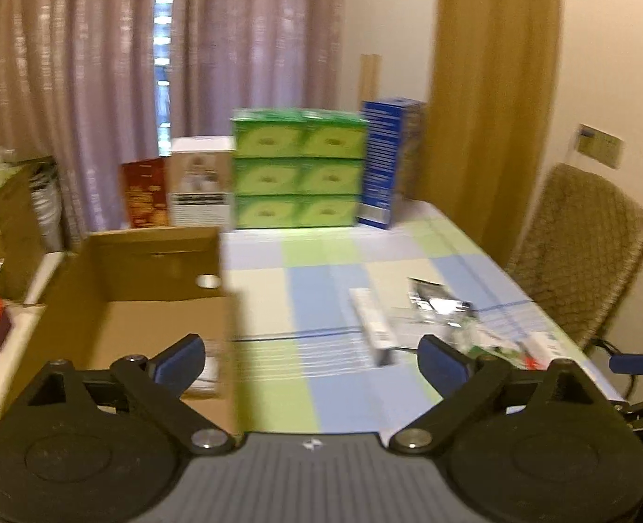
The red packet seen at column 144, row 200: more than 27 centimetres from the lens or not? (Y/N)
Y
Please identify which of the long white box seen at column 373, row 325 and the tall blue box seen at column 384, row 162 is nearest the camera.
The long white box
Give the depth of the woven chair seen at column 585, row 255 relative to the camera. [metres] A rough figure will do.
0.79 metres
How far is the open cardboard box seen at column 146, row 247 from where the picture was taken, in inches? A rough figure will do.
18 inches
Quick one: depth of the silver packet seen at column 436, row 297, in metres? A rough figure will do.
0.56 metres
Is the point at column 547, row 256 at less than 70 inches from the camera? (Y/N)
Y
